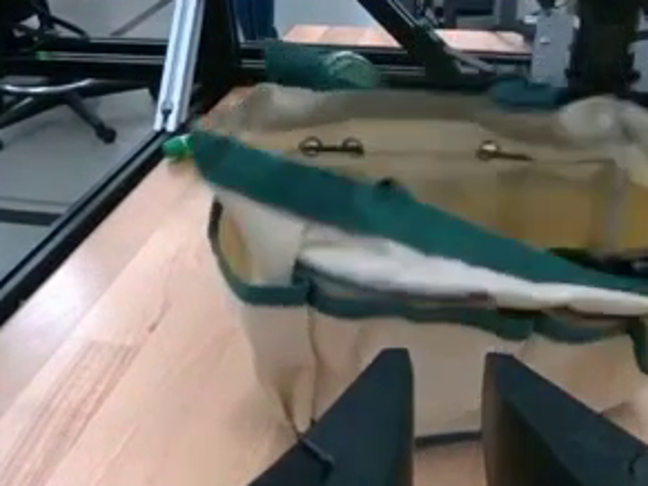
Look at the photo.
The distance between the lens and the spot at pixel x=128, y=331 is 41.9 cm.
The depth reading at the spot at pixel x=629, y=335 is 24.4 cm.
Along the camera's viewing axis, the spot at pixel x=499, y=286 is 22.7 cm out.
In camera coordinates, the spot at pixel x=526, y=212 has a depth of 26.4 cm.
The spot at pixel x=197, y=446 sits 34.1 cm from the camera.
